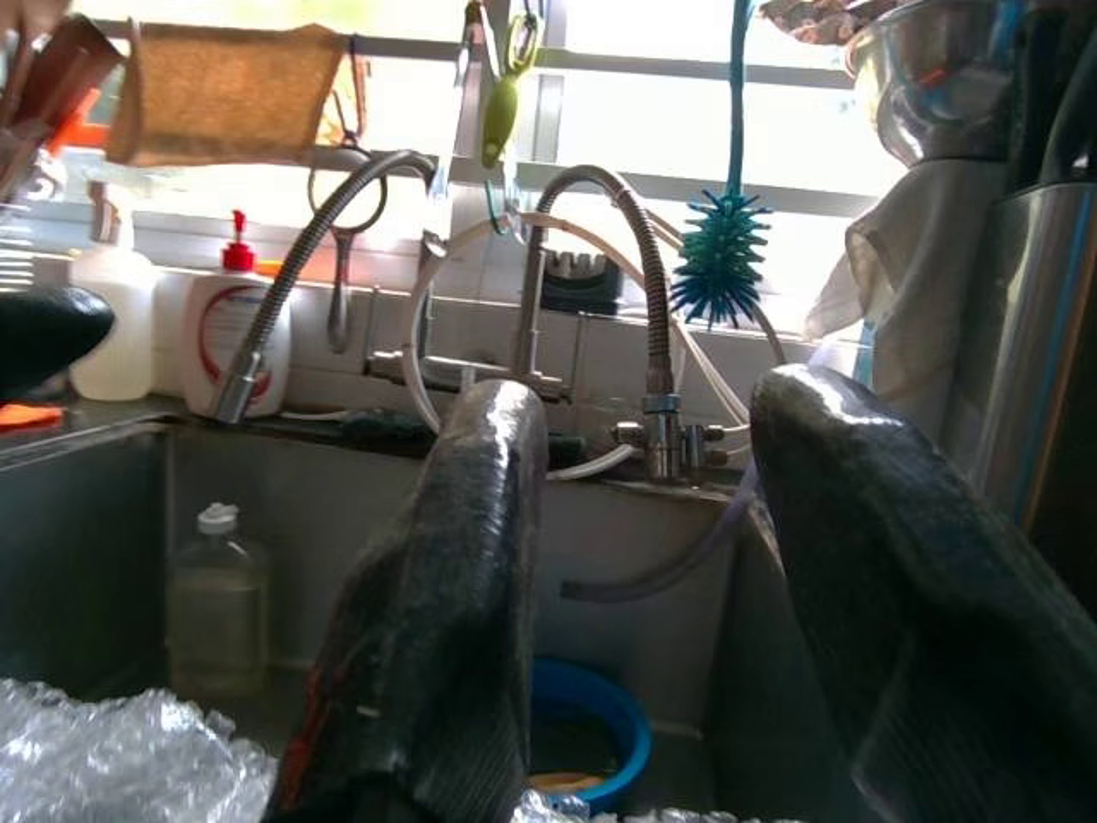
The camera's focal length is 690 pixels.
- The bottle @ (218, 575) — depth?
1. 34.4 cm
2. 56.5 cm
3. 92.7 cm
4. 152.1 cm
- 2
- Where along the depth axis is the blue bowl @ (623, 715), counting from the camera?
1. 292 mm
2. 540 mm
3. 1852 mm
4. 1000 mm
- 2
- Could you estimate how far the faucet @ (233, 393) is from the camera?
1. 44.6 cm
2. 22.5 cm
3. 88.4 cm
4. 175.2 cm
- 1
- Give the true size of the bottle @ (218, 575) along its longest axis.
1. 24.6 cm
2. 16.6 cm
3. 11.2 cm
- 2
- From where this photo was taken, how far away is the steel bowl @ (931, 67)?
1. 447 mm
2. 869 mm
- 1
